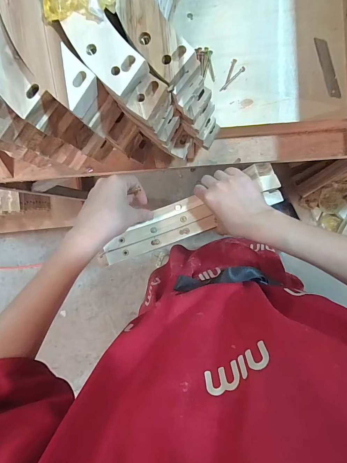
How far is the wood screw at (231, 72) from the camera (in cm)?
44.0
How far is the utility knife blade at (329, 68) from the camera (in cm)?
42.6
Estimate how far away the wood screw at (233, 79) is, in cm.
44.0
